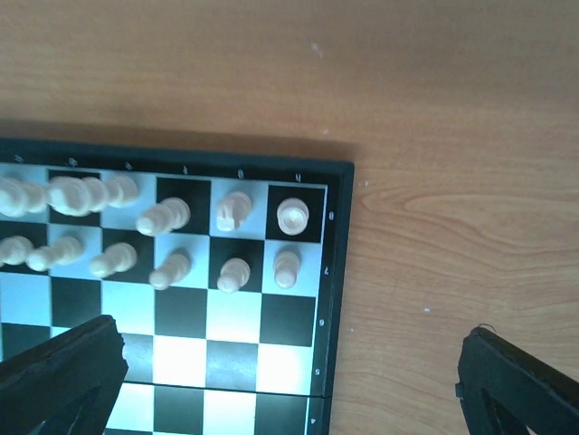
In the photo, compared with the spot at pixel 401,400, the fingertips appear higher.
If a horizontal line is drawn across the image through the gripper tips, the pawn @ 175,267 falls above it.
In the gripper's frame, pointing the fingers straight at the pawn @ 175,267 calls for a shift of 6.4 cm left and 3.6 cm down.
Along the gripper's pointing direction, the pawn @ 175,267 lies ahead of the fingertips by 8.8 cm.
